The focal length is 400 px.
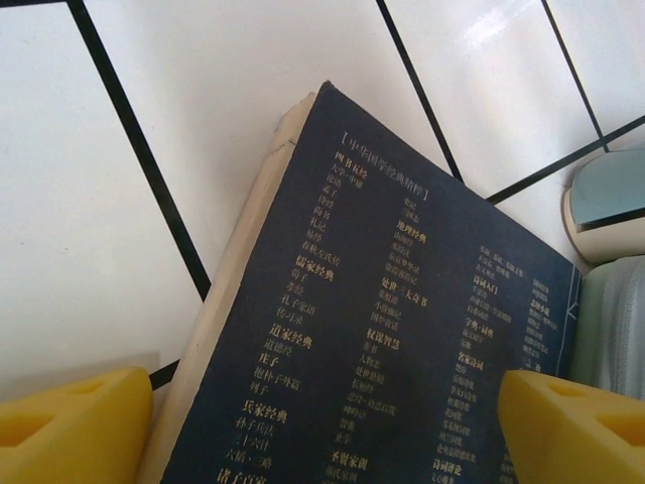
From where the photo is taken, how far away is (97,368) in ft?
0.30

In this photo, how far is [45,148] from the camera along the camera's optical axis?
94 millimetres

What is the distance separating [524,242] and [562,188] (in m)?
0.06

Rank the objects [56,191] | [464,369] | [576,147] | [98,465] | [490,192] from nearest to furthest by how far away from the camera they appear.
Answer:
1. [98,465]
2. [56,191]
3. [464,369]
4. [490,192]
5. [576,147]

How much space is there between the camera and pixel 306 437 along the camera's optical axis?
0.09 m

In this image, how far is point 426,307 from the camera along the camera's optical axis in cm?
11.3

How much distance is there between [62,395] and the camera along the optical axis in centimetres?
7.8

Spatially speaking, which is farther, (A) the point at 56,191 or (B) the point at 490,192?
(B) the point at 490,192

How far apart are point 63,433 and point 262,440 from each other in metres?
0.04

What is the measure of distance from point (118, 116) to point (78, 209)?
0.086ft

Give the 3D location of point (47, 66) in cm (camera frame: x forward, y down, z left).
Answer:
(9.6, -4.4, 6.7)

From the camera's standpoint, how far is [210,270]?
105 millimetres

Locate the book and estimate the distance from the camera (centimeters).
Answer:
[383, 304], 10.7 centimeters

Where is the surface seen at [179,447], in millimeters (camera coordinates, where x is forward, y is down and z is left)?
(79, 40, 28)

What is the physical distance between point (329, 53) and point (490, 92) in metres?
0.07

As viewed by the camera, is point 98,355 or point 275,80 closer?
point 98,355

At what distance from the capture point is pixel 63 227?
9.3 cm

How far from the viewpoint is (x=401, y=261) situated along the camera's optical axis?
111mm
